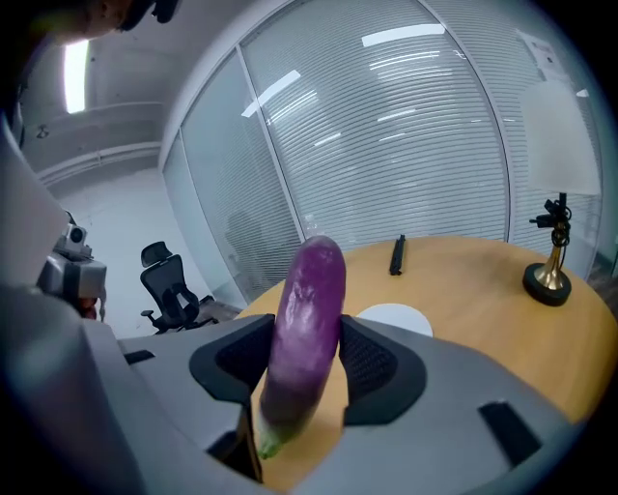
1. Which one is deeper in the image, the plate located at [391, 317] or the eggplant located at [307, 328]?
the plate
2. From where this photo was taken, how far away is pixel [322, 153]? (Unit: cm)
63.1 centimetres
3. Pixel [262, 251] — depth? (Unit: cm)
112.2 centimetres
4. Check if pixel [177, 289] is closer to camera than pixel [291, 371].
no
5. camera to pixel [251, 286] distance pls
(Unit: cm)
141.8 centimetres
